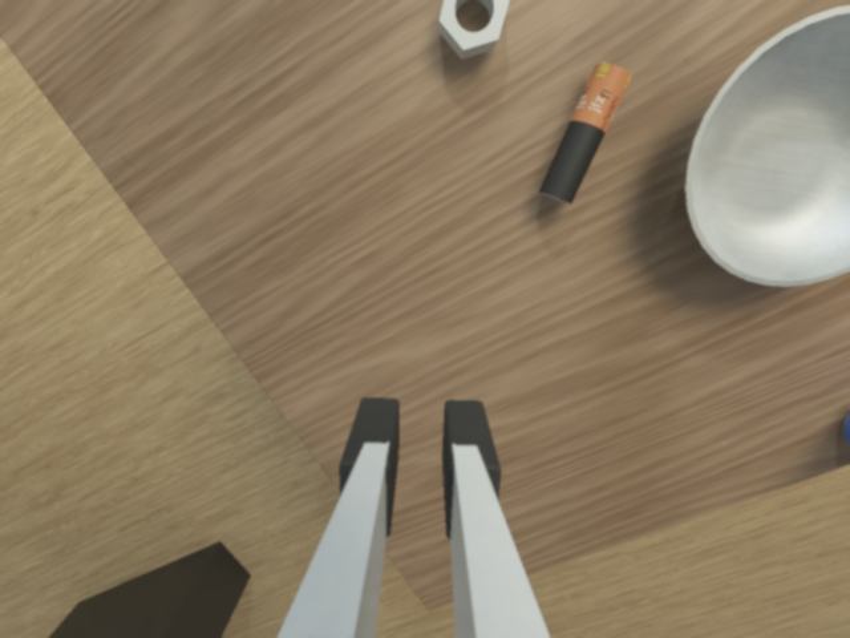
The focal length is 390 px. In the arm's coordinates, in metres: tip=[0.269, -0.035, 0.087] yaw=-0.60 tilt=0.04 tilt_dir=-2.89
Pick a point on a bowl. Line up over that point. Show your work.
Bowl: pixel (778, 160)
Where the gripper would land: (432, 273)
Gap right in the picture ≈ 0.201 m
Gap up in the picture ≈ 0.076 m
Picture right, in the arm's axes = (cos(yaw), sin(yaw)) = (cos(-0.60), sin(-0.60)) = (0.825, -0.565)
Picture up, in the arm's axes = (-sin(yaw), cos(yaw)) = (0.565, 0.825)
Move = gap right × picture right + gap up × picture up = 0.201 × (0.825, -0.565) + 0.076 × (0.565, 0.825) = (0.209, -0.051) m
Target = tip + move = (0.269, -0.035) + (0.209, -0.051) = (0.478, -0.086) m
Distance to move = √(0.209² + (-0.051)²) = 0.215 m
Lined up before moving (within 0.02 m)? 0.215 ≥ 0.02, so no
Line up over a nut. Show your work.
Nut: pixel (468, 40)
Where the gripper would land: (432, 273)
Gap right in the picture ≈ 0.015 m
Gap up in the picture ≈ 0.129 m
Picture right, in the arm's axes = (cos(yaw), sin(yaw)) = (cos(-0.60), sin(-0.60)) = (0.825, -0.565)
Picture up, in the arm's axes = (-sin(yaw), cos(yaw)) = (0.565, 0.825)
Move = gap right × picture right + gap up × picture up = 0.015 × (0.825, -0.565) + 0.129 × (0.565, 0.825) = (0.085, 0.098) m
Target = tip + move = (0.269, -0.035) + (0.085, 0.098) = (0.354, 0.063) m
Distance to move = √(0.085² + 0.098²) = 0.130 m
Lined up before moving (within 0.02 m)? 0.130 ≥ 0.02, so no
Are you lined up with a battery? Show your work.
Battery: pixel (585, 132)
Where the gripper would land: (432, 273)
Gap right in the picture ≈ 0.080 m
Gap up in the picture ≈ 0.086 m
Picture right, in the arm's axes = (cos(yaw), sin(yaw)) = (cos(-0.60), sin(-0.60)) = (0.825, -0.565)
Picture up, in the arm's axes = (-sin(yaw), cos(yaw)) = (0.565, 0.825)
Move = gap right × picture right + gap up × picture up = 0.080 × (0.825, -0.565) + 0.086 × (0.565, 0.825) = (0.115, 0.026) m
Target = tip + move = (0.269, -0.035) + (0.115, 0.026) = (0.384, -0.009) m
Distance to move = √(0.115² + 0.026²) = 0.118 m
Lined up (within 0.02 m)? 0.118 ≥ 0.02, so no
